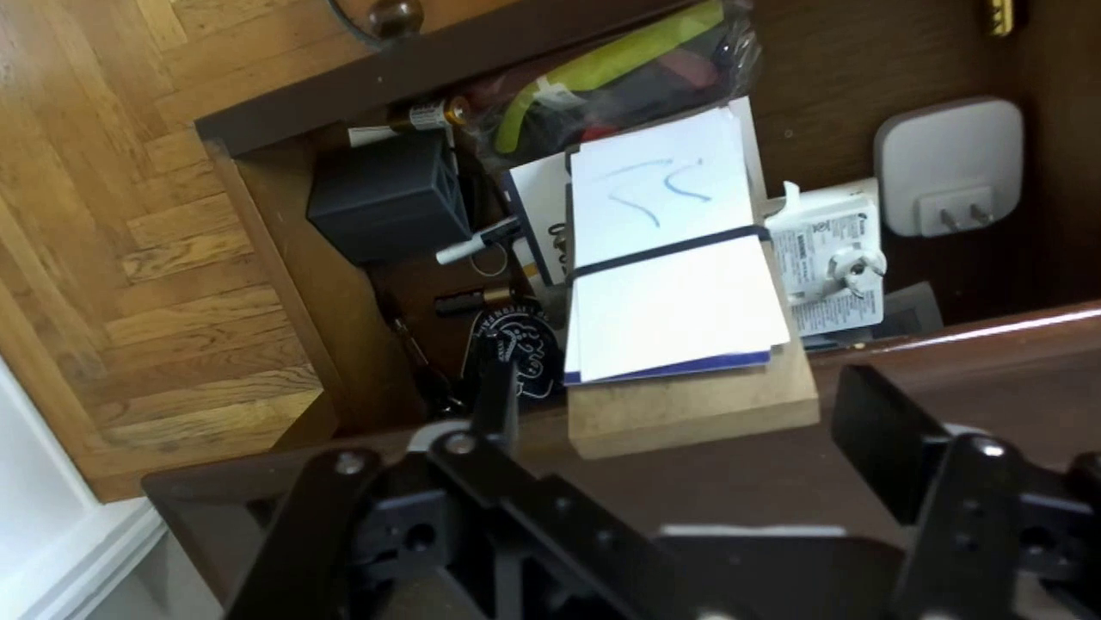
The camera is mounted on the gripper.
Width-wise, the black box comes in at 3.2 inches.
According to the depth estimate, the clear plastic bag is 11.1 inches from the camera.
